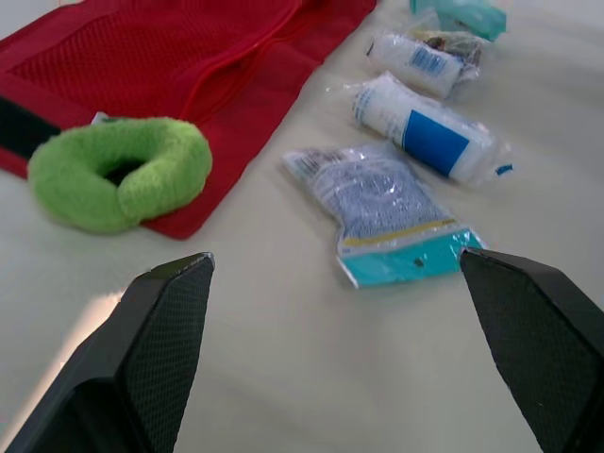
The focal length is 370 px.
Q: Quick one: depth of pixel (58, 210)? Round it.
A: Approximately 6 inches.
Q: Estimate the camera's range to pixel (191, 238). Round it.
A: Approximately 6 inches.
Q: How much is the distance from pixel (191, 238) to pixel (137, 18)? Round it.
A: Approximately 7 inches.
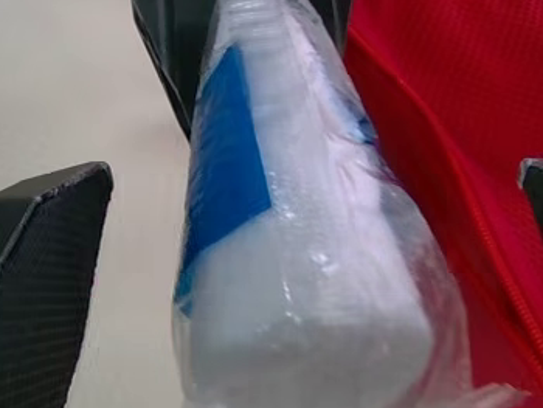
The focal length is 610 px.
Q: Quick one: depth of pixel (16, 264)? Round it.
A: Approximately 3 inches.
Q: Estimate the camera's range to pixel (247, 309). Round it.
A: Approximately 3 inches.
Q: How much is the distance from pixel (73, 298) to pixel (351, 151)? Round it.
A: Approximately 2 inches.
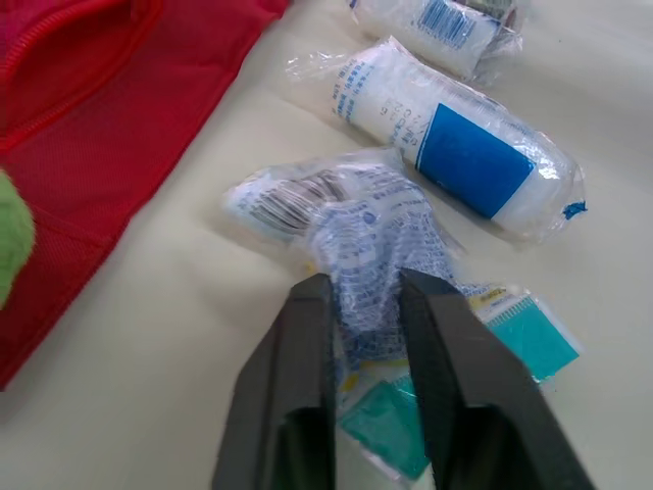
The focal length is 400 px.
Q: Quick one: depth of pixel (391, 111)? Round it.
A: Approximately 6 inches.
Q: Estimate the camera's range to pixel (220, 131). Round it.
A: Approximately 6 inches.
Q: How much is the distance from pixel (318, 105) to pixel (198, 125)? Round it.
A: Approximately 2 inches.
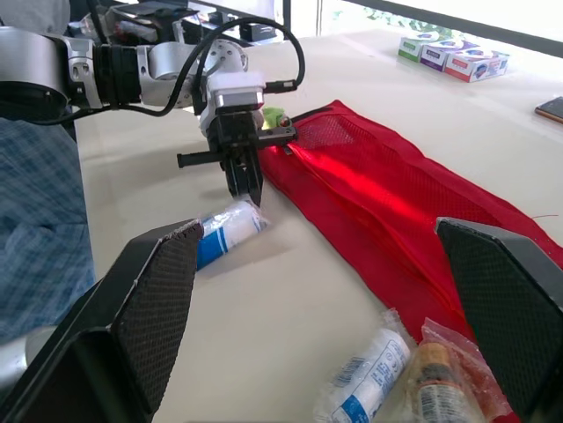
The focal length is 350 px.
Q: Quick one: depth of pixel (540, 34)? Round it.
A: Approximately 28 inches.
Q: Estimate the camera's range to pixel (330, 306). Round it.
A: Approximately 11 inches.
Q: How much is the distance from pixel (330, 306) to pixel (540, 34)? Round it.
A: Approximately 32 inches.
